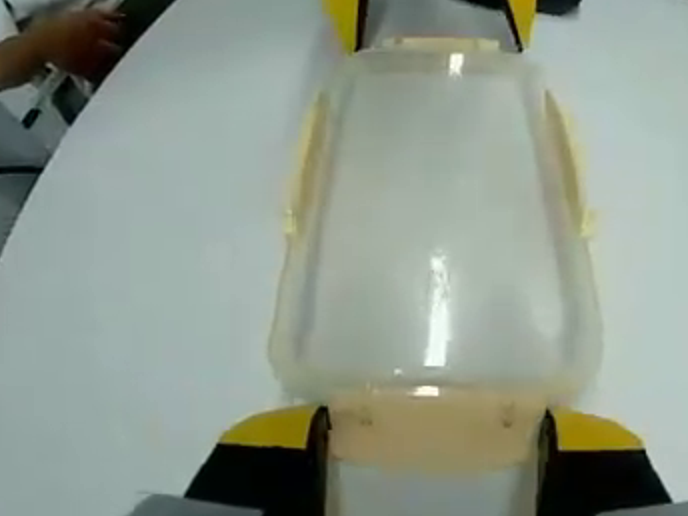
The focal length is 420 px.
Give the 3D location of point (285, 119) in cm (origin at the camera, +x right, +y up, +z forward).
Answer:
(-3.1, 6.9, 20.4)

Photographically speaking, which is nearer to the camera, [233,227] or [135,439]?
[135,439]

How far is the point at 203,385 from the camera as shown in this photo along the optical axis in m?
0.144

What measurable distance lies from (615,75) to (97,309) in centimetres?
30.0

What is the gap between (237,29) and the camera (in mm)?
261

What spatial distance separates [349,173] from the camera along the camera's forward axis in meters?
0.179

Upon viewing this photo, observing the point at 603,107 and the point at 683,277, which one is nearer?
the point at 683,277

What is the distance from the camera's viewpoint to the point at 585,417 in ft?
0.304

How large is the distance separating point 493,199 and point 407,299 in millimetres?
55

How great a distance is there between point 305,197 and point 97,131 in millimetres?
166

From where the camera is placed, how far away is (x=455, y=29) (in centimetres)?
22.8

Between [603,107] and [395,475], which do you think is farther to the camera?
[603,107]

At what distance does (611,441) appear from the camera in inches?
3.18

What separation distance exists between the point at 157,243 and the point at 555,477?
0.568ft

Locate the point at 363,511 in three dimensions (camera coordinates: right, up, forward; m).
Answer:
(0.002, -0.080, 0.117)

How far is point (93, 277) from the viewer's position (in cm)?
17.5

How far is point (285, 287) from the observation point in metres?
0.156

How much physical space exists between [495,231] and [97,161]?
0.718 ft

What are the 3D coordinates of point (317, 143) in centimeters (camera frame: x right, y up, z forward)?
(-1.3, 5.1, 18.4)

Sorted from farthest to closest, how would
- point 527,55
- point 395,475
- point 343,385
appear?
point 527,55, point 343,385, point 395,475

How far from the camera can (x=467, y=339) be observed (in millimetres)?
136

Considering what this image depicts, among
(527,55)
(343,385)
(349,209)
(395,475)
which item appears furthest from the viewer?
(527,55)

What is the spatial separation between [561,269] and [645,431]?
6.9 centimetres
